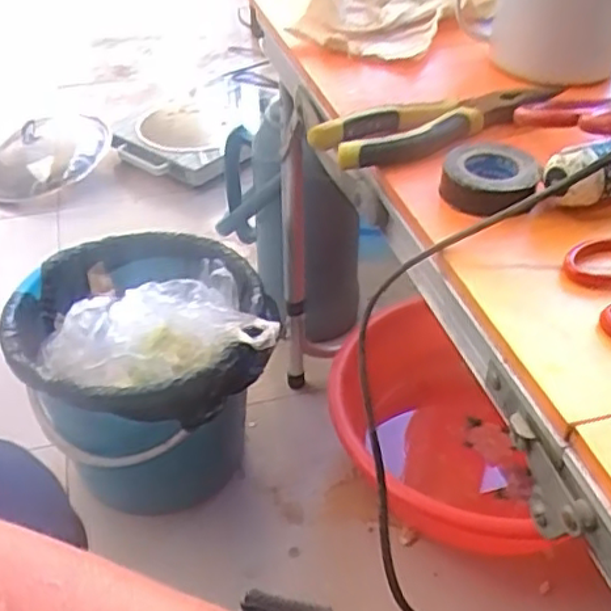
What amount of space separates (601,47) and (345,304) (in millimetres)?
627

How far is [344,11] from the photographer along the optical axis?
0.609m

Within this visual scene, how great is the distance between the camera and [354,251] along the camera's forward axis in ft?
3.583

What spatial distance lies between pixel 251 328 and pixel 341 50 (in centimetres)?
30.6

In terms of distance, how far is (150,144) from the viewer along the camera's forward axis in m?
1.439

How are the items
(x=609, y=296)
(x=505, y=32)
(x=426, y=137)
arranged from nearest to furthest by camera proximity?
(x=609, y=296) → (x=426, y=137) → (x=505, y=32)

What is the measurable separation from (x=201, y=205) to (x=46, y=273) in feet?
1.762

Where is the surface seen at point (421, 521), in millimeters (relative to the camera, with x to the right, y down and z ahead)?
(117, 217, 736)

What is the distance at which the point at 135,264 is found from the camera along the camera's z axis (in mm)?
901

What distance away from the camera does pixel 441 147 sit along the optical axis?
443 millimetres

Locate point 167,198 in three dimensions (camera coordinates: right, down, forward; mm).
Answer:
(-261, -201, 1373)

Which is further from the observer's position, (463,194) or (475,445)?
(475,445)

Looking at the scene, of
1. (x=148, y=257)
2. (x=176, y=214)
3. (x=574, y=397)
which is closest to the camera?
(x=574, y=397)

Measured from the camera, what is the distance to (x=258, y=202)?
0.927 meters

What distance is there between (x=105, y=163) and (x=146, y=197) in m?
0.175

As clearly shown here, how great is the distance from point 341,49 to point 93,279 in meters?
0.471

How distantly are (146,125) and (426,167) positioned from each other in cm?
114.1

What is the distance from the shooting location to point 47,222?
1.414 m

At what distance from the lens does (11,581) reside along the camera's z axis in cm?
16.1

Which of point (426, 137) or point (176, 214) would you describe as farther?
point (176, 214)

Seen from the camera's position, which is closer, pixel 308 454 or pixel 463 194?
pixel 463 194

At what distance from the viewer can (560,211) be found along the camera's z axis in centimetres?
39.0

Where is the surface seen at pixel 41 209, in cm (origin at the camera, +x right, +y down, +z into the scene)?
(-50.5, -18.4, 139.3)
